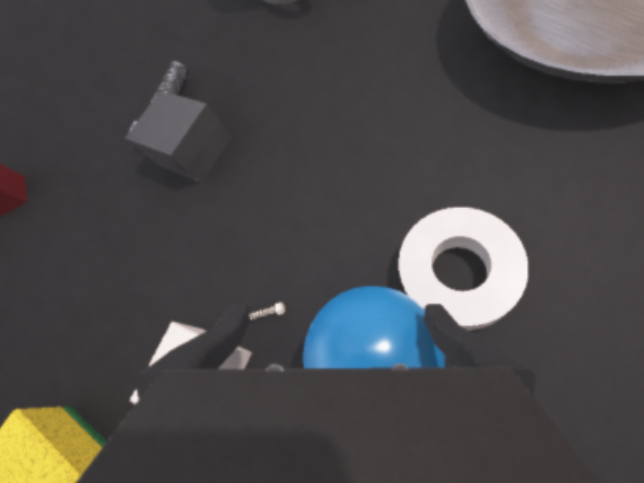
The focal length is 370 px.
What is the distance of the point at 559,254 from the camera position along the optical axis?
0.674ft

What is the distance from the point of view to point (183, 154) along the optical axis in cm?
27.0

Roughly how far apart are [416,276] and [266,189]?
0.431ft

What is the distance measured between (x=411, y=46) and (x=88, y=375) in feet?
1.10

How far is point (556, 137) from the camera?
0.23m

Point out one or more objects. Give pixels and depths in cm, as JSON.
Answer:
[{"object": "sponge", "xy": [22, 472], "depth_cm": 20.7}, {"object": "ball", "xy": [370, 332], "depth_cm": 15.3}, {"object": "bolt", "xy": [276, 309], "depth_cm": 23.4}]

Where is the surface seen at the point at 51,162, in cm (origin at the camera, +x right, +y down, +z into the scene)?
(-24.7, -7.3, 35.1)

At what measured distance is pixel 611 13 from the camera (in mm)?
246

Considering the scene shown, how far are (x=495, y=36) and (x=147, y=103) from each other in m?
0.30

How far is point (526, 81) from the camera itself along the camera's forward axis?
0.25 m

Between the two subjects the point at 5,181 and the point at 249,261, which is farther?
the point at 5,181

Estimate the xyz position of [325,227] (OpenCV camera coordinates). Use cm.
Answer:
(0.2, -1.0, 25.2)

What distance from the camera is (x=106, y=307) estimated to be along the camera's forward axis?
0.908 ft

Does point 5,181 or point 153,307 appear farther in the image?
point 5,181

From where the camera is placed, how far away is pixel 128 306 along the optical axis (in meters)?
0.27

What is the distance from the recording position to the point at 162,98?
285 millimetres

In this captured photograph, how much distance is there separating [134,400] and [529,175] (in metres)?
0.27
